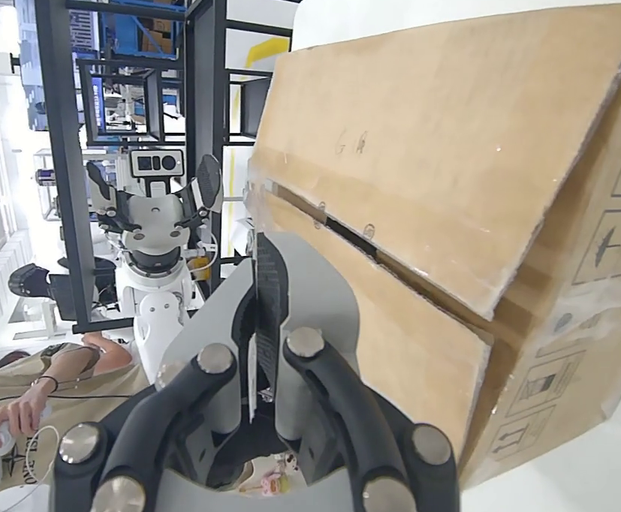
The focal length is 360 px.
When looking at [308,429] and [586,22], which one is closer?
[308,429]

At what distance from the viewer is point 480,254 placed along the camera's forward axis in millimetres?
164

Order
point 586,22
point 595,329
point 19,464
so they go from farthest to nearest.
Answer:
point 19,464 → point 595,329 → point 586,22

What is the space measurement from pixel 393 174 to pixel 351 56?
0.104 meters

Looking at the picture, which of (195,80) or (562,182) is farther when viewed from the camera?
(195,80)

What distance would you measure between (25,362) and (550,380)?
44.23 inches

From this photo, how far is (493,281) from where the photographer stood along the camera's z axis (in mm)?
155

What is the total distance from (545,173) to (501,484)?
1.148ft

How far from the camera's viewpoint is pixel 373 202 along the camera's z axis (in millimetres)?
228

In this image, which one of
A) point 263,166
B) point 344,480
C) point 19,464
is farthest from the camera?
point 19,464

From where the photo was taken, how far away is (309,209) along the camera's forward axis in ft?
1.028

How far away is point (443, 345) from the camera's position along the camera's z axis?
19.1 cm

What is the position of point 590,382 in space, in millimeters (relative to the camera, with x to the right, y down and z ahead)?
(168, 77, 230)

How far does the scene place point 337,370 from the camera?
0.080 meters

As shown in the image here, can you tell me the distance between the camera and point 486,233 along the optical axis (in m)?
0.163

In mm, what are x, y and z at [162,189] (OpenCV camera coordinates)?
(-189, -78, 440)

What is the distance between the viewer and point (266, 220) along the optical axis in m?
0.375

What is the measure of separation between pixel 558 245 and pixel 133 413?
0.161 meters

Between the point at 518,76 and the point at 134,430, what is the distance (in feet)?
0.599

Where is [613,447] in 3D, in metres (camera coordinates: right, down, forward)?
(0.226, 0.144, 0.283)

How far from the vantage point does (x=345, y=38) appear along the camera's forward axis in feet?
1.670

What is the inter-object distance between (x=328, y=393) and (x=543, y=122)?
5.41 inches

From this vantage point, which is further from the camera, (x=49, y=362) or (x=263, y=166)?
(x=49, y=362)
